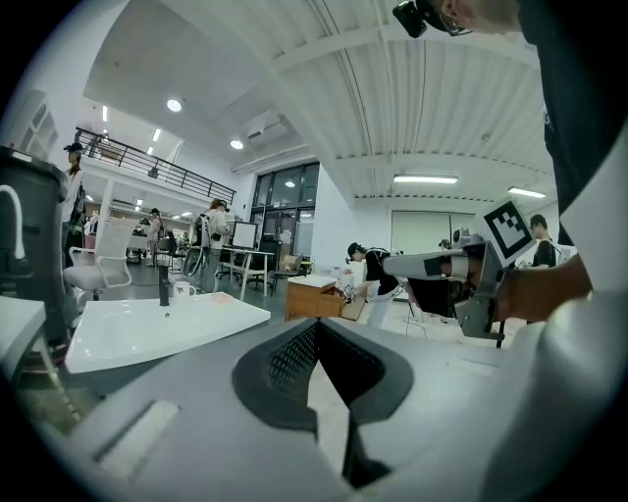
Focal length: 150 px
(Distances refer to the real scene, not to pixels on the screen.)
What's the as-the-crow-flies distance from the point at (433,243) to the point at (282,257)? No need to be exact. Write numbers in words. Four hundred fifty-eight centimetres.
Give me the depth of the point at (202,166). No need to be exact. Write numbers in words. Four hundred seventy-eight centimetres.
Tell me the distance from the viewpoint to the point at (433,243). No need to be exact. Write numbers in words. Three hundred thirty centimetres.
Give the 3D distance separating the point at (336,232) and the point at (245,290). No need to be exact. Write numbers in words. Two hundred ninety-six centimetres.
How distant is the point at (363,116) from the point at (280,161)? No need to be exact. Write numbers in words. Four hundred eighty-three centimetres.
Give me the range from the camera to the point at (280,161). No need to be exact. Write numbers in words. Five hundred thirty-nine centimetres.
